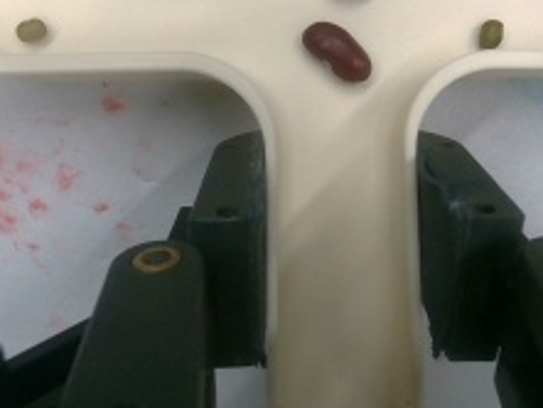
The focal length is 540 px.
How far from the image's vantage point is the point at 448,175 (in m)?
0.072

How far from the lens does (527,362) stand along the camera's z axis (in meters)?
0.056

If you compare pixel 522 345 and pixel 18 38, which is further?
pixel 18 38

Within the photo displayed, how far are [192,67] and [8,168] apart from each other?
0.053 metres

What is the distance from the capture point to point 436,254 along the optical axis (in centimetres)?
7.1

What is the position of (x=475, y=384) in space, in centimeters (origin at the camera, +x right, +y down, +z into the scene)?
(4.2, 3.7, 10.7)

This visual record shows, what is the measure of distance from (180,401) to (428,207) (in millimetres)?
47

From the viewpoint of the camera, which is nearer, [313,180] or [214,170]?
[214,170]

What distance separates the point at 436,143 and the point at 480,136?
2.9 cm

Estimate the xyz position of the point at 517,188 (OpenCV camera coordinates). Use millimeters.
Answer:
(50, -3, 106)

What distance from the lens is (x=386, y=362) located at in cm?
9.7

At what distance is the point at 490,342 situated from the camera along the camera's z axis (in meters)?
0.066

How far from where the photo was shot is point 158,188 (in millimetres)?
111

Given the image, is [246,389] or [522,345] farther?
[246,389]

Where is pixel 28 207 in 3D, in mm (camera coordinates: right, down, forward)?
(-50, 1, 113)

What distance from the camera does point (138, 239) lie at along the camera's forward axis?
0.111 m

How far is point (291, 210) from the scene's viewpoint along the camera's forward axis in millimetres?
96

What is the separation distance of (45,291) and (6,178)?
0.081 feet

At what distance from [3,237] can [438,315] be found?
89mm

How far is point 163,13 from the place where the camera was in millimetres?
100
